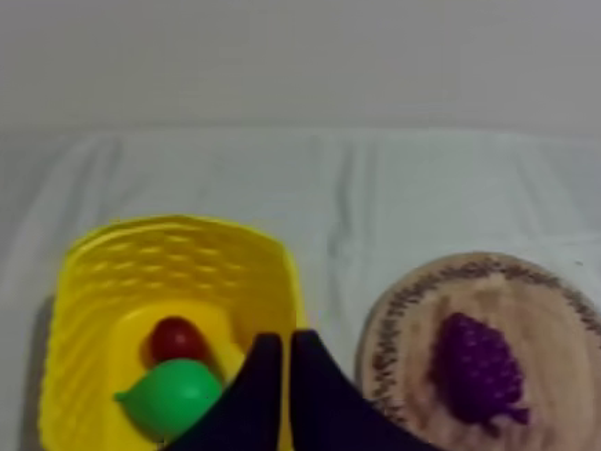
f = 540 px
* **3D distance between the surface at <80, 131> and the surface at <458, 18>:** 0.545m
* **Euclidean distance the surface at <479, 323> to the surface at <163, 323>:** 0.312m
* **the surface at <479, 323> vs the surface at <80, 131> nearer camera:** the surface at <479, 323>
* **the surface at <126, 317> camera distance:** 0.491m
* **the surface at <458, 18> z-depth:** 0.665m
